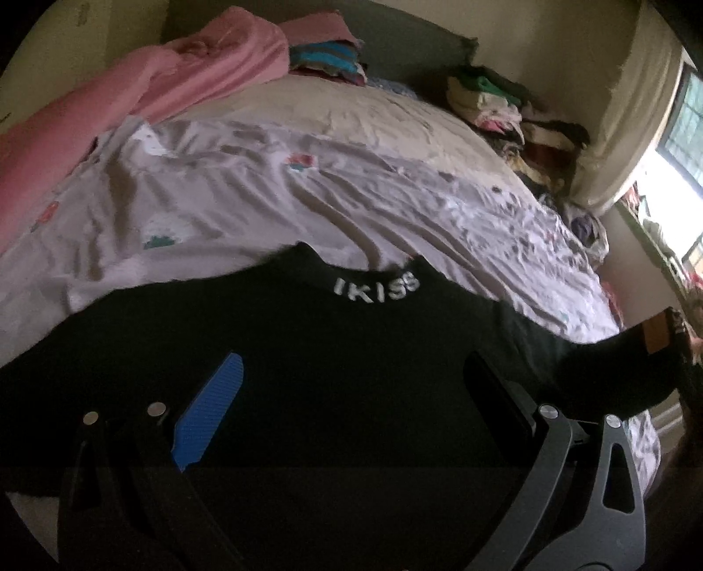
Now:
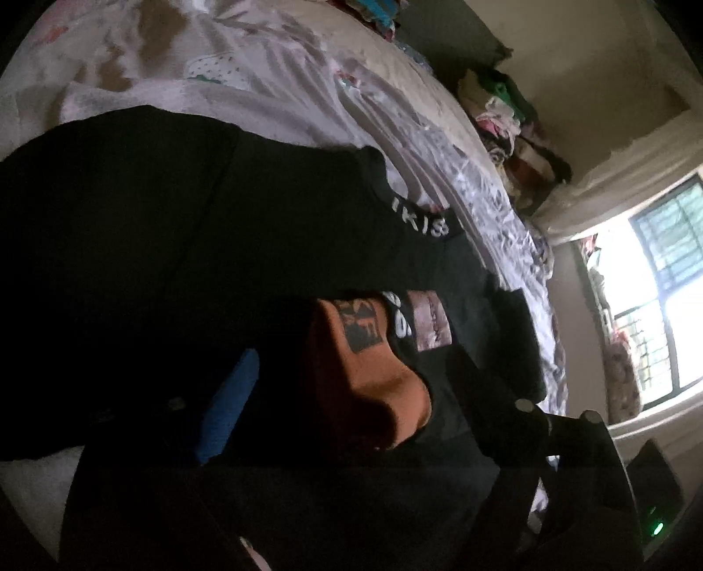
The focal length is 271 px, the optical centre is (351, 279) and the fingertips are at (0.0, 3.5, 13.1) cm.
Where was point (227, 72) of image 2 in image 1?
[174, 223]
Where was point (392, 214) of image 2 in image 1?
[339, 298]
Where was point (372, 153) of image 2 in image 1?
[299, 248]
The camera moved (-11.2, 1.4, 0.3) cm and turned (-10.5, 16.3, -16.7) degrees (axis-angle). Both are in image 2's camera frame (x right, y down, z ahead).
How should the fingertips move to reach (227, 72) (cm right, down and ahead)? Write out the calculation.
Match in image 1: (174, 223)
Lens distortion: too large to triangulate
Depth ≈ 15.6 cm
Right of the camera ≈ -10.1 cm
Down from the camera ≈ -17.0 cm
From the fingertips = (right, down, depth) - fingertips = (-10.1, -17.0, 15.6) - (0.0, 3.5, 13.1) = (-10.1, -20.5, 2.5) cm
Between the fingers? no
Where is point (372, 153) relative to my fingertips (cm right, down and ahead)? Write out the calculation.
Match in image 1: (299, 248)
Lens distortion: small
Without the rotation = (299, 248) rotated by (10.5, -16.3, 16.7) degrees = (230, 162)
Parallax in x = 230 - 372 = -142 px
Pixels from centre = 230 - 351 = -121 px
Depth = (focal length × move right - pixels from centre × move ahead) / parallax = (271 × (-11.2) - (-121) × 0.3) / (-142) = (-3035.2 - (-36.3)) / (-142) = -2998.9 / (-142) = 21.1 cm
Right of the camera ≈ 1.8 cm
Down from the camera ≈ -10.7 cm
From the fingertips = (right, down, depth) - fingertips = (1.8, -10.7, 21.1) - (0.0, 3.5, 13.1) = (1.8, -14.2, 8.0) cm
Between the fingers? no
